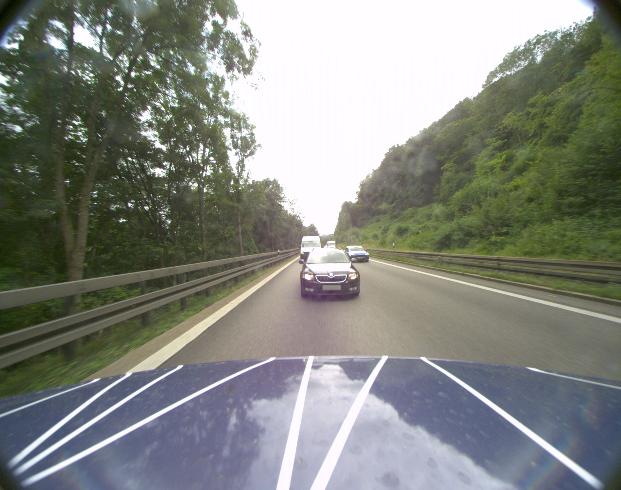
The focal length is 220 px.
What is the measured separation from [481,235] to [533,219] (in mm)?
2945

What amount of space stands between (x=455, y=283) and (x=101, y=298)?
10.2 metres

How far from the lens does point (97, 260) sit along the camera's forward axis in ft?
32.4

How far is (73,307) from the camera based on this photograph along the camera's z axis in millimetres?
3006

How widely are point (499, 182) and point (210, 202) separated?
117ft

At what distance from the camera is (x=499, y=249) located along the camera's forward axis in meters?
12.4

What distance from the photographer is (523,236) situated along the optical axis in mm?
11241

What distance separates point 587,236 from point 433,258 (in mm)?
5527

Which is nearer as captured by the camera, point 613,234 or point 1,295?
point 1,295

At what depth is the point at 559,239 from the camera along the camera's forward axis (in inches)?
348

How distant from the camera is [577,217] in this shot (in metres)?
9.81

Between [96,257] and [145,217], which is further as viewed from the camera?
[145,217]

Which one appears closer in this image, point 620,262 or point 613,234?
point 620,262

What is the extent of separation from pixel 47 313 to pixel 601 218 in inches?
620

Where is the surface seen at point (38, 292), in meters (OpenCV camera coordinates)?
(-8.92, 1.48, 7.12)

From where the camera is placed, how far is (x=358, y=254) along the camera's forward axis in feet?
66.6

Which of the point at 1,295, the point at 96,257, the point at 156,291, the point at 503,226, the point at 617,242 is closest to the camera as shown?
the point at 1,295

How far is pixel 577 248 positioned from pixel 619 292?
13.9 feet

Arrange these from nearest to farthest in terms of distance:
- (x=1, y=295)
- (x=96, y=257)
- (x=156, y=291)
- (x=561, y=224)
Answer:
(x=1, y=295)
(x=561, y=224)
(x=96, y=257)
(x=156, y=291)

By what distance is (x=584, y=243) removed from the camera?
7966 millimetres

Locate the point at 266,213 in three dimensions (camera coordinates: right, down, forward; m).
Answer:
(-7.27, -5.42, 35.10)

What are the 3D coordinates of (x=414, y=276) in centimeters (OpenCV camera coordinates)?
(490, 139, 1040)

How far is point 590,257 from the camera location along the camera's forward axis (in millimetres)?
7267
